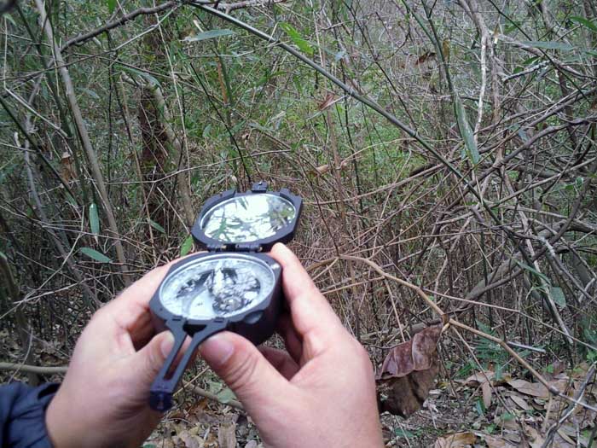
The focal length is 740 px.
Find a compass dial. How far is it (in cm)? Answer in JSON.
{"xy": [217, 287], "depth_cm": 42.6}
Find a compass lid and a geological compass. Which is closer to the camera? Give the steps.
Compass lid: at (247, 219), depth ≈ 49.6 cm
Geological compass: at (224, 277), depth ≈ 43.3 cm
Comparison: 43.3 < 49.6
Closer: geological compass
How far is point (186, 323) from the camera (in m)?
0.382
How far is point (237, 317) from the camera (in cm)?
38.9
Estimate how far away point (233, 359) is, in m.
0.374
